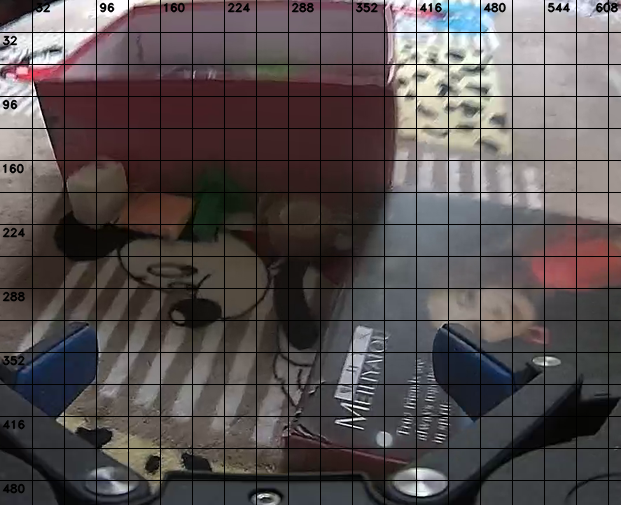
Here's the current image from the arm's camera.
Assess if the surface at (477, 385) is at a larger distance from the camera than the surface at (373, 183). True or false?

False.

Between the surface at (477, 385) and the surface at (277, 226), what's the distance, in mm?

The straight-line distance between the surface at (477, 385) and the surface at (277, 226) is 263 mm.

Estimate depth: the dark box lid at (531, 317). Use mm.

From the viewpoint of this photo, the dark box lid at (531, 317) is 281 mm away.

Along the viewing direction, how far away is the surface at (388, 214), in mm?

The surface at (388, 214) sits 348 mm from the camera.

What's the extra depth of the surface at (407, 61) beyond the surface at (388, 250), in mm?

Relative to the camera, the surface at (407, 61) is deeper than the surface at (388, 250) by 292 mm.

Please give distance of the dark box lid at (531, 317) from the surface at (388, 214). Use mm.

Between the dark box lid at (531, 317) and the surface at (388, 214), the distance is 119 mm.

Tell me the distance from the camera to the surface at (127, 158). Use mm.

The distance between the lens and the surface at (127, 158) is 391 mm.

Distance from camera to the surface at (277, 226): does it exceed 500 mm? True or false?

False.

